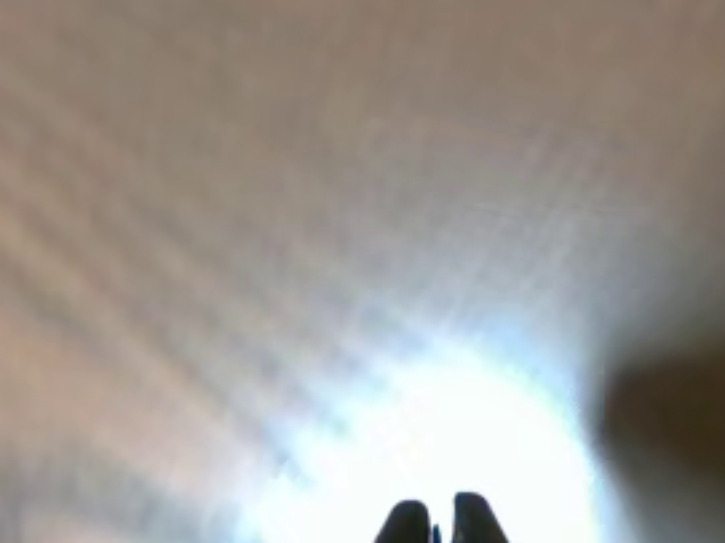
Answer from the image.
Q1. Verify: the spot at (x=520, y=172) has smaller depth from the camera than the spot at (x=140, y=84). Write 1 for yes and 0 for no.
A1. 1

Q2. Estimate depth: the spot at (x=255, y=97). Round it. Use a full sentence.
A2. In this image, the depth of the spot at (x=255, y=97) is roughly 15cm.

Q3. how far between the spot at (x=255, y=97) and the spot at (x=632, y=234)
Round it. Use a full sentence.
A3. The spot at (x=255, y=97) and the spot at (x=632, y=234) sit about 7cm from each other.

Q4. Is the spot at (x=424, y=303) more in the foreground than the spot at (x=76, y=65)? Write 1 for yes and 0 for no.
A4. 1

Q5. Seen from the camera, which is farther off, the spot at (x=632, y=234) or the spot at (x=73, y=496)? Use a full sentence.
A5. Of the pair the spot at (x=632, y=234) and the spot at (x=73, y=496), the one farther out is the spot at (x=73, y=496).

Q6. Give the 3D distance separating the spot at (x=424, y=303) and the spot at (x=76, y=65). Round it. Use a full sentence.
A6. The distance from the spot at (x=424, y=303) to the spot at (x=76, y=65) is 8cm.

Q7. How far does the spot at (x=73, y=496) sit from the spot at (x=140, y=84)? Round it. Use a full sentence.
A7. The Euclidean distance from the spot at (x=140, y=84) to the spot at (x=73, y=496) measures 8cm.

